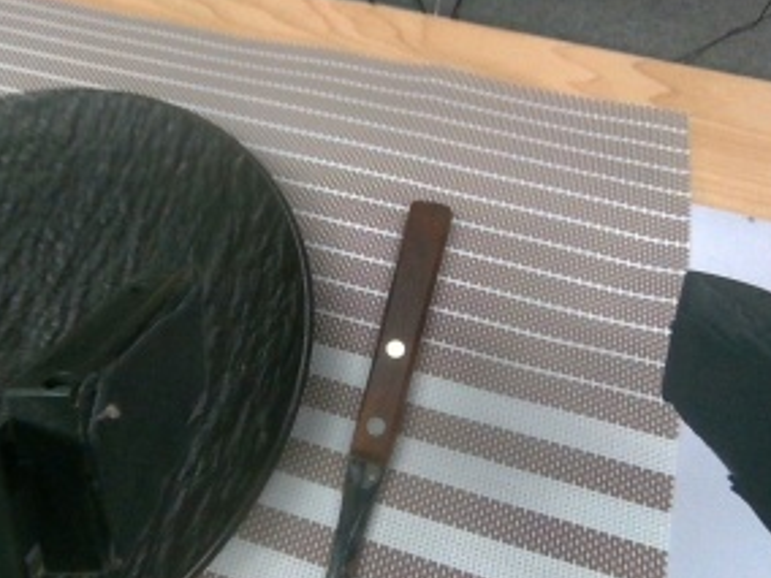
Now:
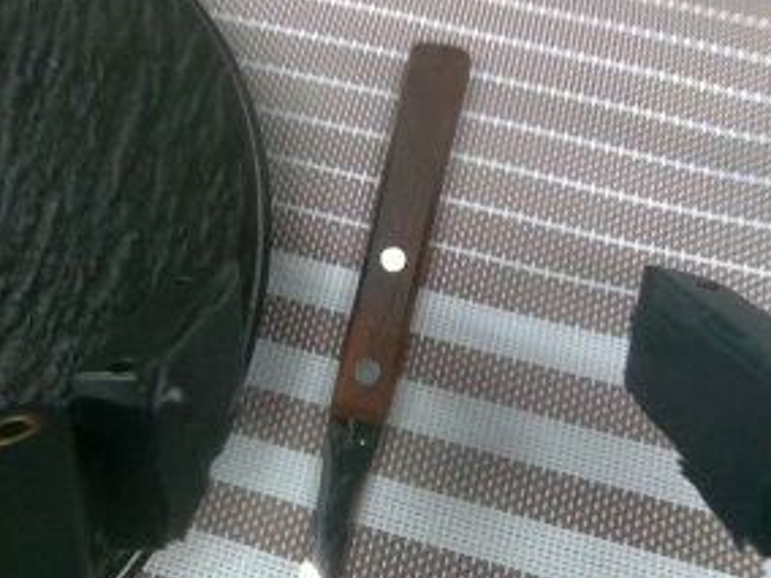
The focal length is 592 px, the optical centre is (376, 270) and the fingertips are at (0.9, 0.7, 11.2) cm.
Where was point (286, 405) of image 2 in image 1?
[317, 452]
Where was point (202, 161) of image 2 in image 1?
[267, 280]
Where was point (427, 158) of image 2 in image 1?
[421, 278]
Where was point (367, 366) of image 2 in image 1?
[376, 423]
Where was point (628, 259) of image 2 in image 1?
[568, 353]
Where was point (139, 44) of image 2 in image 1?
[227, 200]
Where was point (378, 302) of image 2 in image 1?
[384, 379]
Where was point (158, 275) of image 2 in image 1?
[234, 356]
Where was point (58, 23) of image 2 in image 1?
[172, 185]
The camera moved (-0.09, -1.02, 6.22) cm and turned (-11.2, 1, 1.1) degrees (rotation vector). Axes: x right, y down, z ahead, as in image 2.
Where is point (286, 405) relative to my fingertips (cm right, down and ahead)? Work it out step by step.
Same point in image 1: (317, 452)
Lens distortion: small
With the camera's turn undone = (317, 452) rotated by (11.2, -1, -1.1) degrees = (311, 332)
Parallax in y = 332 - 405 = -73 px
Pixels from centre = 332 - 270 = 62 px
Depth = (focal length × move down - pixels from centre × move ahead) / parallax = (592 × (-1.02) - 62 × 6.22) / (-73) = (-603.84 - 385.64) / (-73) = -989.48 / (-73) = 13.6 cm
Right of the camera = (x - centre x) × depth / focal length = (286 - 376) × 13.6 / 592 = -2.1 cm
Down from the camera = (y - centre y) × depth / focal length = (405 - 270) × 13.6 / 592 = 3.1 cm
Offset = (right, down, depth) - fingertips = (-2.1, 3.1, 13.6) - (0.9, 0.7, 11.2) = (-3.0, 2.4, 2.4) cm
Is that point where the fingertips would close? no
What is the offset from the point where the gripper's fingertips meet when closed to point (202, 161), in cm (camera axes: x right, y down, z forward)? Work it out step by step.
Same point in image 1: (267, 280)
Lens distortion: small
With the camera's turn undone = (267, 280) rotated by (11.2, -1, -1.1) degrees = (254, 165)
Parallax in x = 254 - 202 = 52 px
Pixels from centre = 254 - 376 = -122 px
Depth = (focal length × move right - pixels from centre × move ahead) / parallax = (592 × (-0.09) - (-122) × 6.22) / 52 = (-53.28 - (-758.84)) / 52 = 705.56 / 52 = 13.6 cm
Right of the camera = (x - centre x) × depth / focal length = (202 - 376) × 13.6 / 592 = -4.0 cm
Down from the camera = (y - centre y) × depth / focal length = (161 - 270) × 13.6 / 592 = -2.5 cm
Offset = (right, down, depth) - fingertips = (-4.0, -2.5, 13.6) - (0.9, 0.7, 11.2) = (-4.9, -3.2, 2.4) cm
Is that point where the fingertips would close? no
